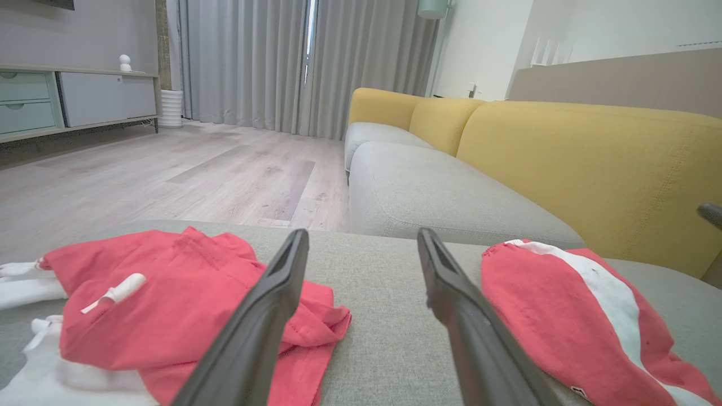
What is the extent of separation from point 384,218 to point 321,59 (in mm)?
3164

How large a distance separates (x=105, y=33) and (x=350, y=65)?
2.246 metres

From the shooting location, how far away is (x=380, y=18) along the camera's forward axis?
10.015ft

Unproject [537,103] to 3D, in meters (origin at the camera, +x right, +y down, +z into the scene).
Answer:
(0.726, -0.461, 1.115)

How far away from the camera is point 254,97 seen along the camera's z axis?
327.5 cm

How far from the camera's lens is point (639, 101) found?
912 mm

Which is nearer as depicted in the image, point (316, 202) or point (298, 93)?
point (316, 202)

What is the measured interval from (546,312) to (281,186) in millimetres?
1553

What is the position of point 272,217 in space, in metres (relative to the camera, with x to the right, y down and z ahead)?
(-0.399, 0.009, 1.251)

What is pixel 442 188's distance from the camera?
765mm

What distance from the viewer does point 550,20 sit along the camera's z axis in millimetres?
1540

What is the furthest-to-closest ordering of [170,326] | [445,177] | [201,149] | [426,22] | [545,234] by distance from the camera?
[426,22]
[201,149]
[445,177]
[545,234]
[170,326]

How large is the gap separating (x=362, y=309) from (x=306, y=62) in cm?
352.7

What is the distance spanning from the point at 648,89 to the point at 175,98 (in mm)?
3288

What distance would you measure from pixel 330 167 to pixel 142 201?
49.98 inches

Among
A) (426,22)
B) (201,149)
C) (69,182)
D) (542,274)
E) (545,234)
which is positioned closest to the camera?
(542,274)

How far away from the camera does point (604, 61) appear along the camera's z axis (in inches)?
41.74

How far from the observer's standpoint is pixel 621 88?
0.980 metres

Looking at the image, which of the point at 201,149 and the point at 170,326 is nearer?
the point at 170,326

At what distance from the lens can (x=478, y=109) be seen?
4.889 feet

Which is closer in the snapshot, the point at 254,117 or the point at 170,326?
the point at 170,326

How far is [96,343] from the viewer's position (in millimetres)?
158

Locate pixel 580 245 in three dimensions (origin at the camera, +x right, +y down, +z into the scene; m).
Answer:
(0.552, 0.075, 0.677)
